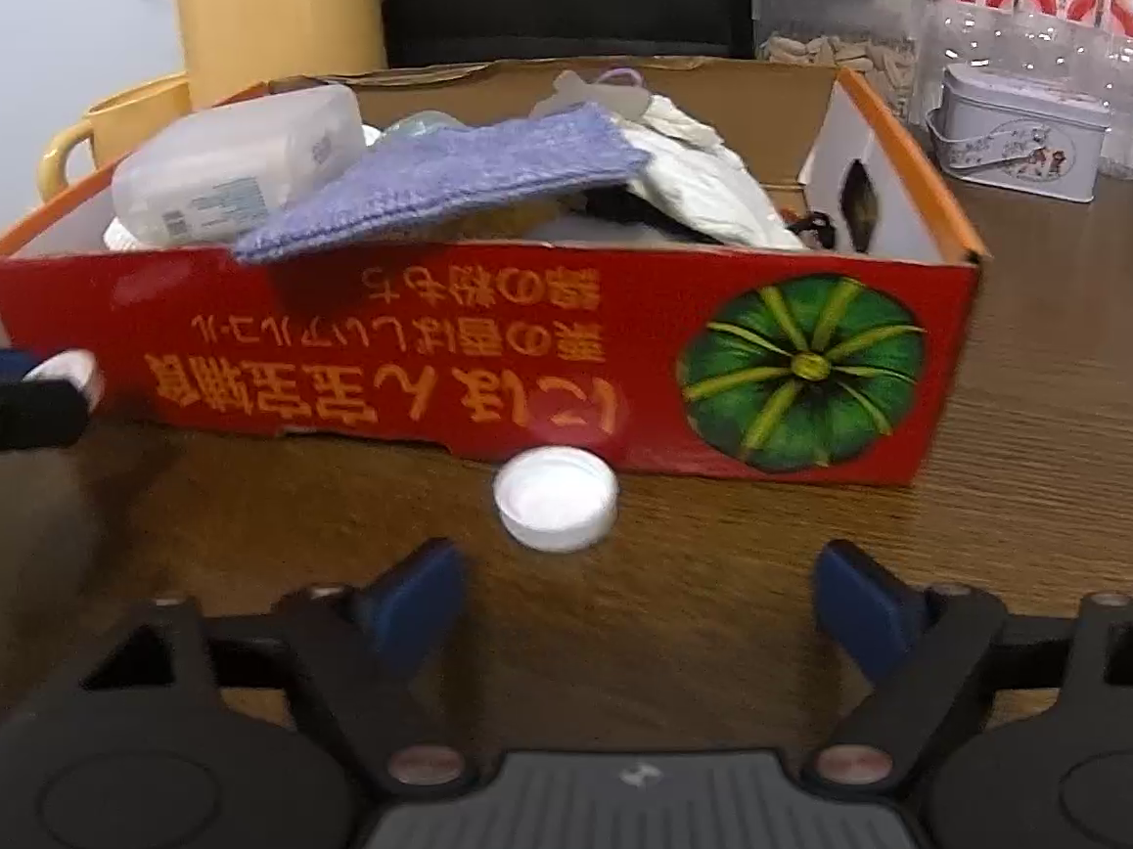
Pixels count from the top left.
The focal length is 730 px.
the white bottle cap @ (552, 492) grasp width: 3.0 centimetres.
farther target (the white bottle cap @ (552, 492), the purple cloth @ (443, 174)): The white bottle cap.
